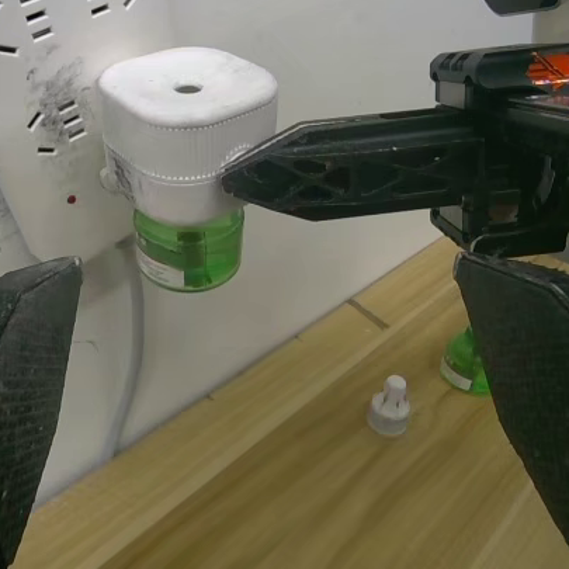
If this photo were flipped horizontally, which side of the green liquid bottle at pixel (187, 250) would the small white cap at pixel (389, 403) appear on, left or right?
left
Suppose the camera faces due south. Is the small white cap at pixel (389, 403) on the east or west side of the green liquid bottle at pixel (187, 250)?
west
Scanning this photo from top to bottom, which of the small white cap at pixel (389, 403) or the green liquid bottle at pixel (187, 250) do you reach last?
the small white cap
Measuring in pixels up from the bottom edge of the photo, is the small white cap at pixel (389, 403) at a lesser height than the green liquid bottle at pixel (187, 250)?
yes
